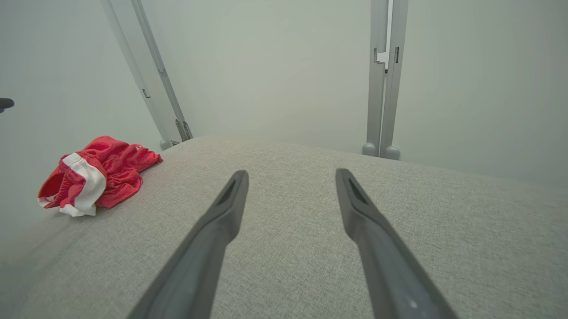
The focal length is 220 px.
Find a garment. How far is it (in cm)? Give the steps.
Pixel: (95, 180)
Edge pixels: (83, 149), (114, 205)
Size in the image = √((114 - 83)² + (205 - 149)²) = 64 px
True size ≈ 9.9 cm
Distance = focal length · true size / size in the image = 220 · 9.9 / 64 = 34.0 cm
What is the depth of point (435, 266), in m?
0.187
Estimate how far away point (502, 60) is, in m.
0.416
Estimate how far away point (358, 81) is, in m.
0.602
